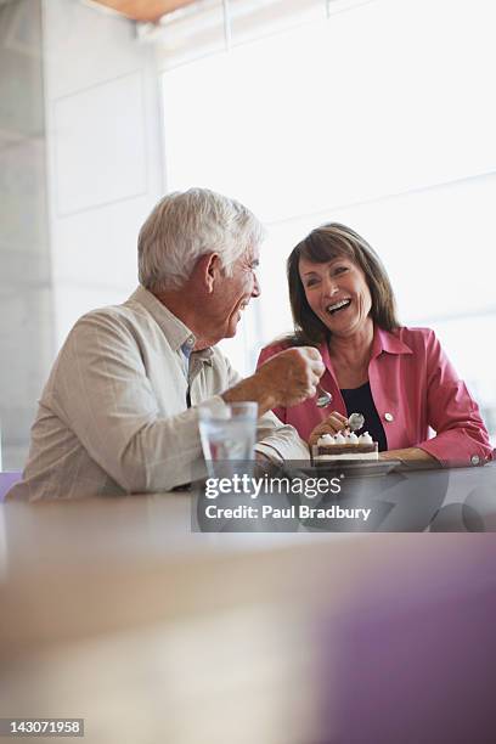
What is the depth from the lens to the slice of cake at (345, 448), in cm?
134.7
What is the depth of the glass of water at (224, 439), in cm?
72.2
